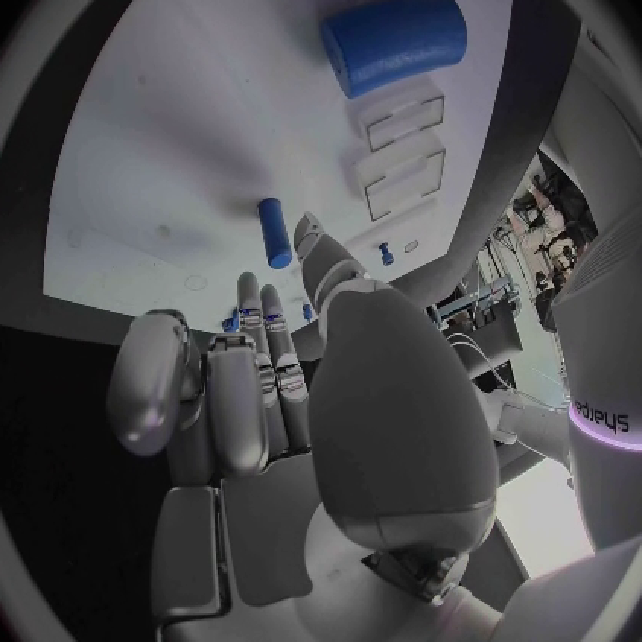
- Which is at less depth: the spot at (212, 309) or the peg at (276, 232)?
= peg at (276, 232)
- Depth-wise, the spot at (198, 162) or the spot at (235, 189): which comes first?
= spot at (198, 162)
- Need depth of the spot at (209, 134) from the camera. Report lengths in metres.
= 0.084
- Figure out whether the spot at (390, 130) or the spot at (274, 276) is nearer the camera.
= spot at (390, 130)
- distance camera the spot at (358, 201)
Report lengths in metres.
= 0.171
